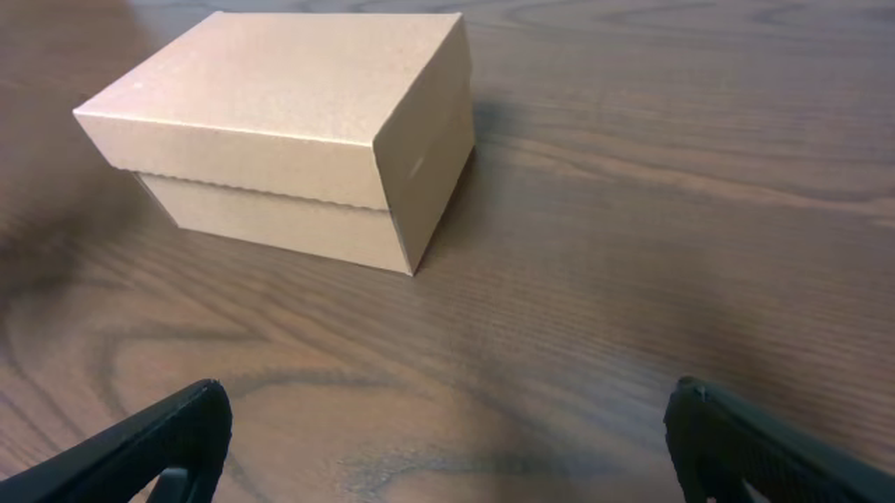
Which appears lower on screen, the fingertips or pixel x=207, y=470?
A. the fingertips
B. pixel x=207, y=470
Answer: B. pixel x=207, y=470
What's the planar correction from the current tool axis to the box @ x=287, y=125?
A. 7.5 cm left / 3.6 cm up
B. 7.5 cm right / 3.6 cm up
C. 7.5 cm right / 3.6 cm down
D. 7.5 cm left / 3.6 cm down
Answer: A. 7.5 cm left / 3.6 cm up
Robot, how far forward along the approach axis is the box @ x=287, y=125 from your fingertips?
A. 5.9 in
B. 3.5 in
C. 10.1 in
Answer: A. 5.9 in
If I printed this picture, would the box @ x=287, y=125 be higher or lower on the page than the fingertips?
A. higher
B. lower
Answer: A. higher
